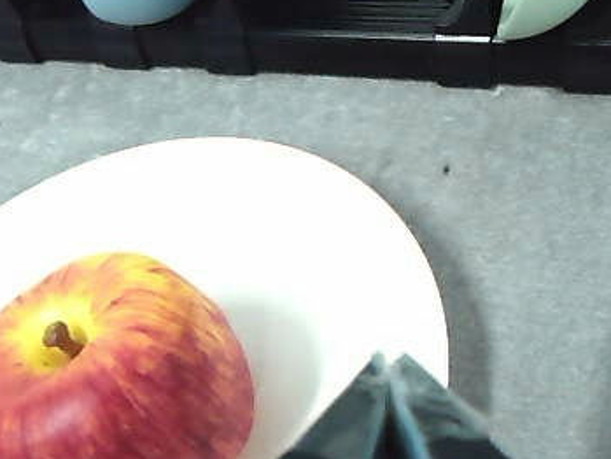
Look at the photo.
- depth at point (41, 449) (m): 0.197
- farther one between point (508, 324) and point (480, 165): point (480, 165)
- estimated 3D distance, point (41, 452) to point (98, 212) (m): 0.130
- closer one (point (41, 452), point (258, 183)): point (41, 452)
